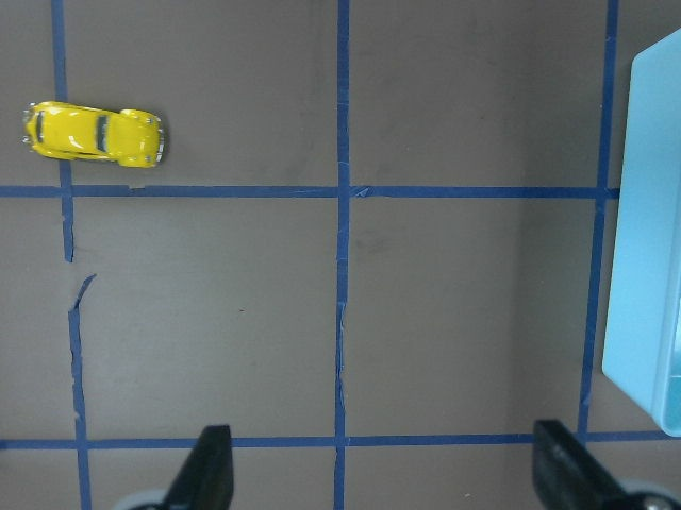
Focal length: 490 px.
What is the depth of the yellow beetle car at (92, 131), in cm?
40.4
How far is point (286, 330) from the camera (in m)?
0.463
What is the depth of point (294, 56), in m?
0.429
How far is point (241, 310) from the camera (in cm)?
45.9
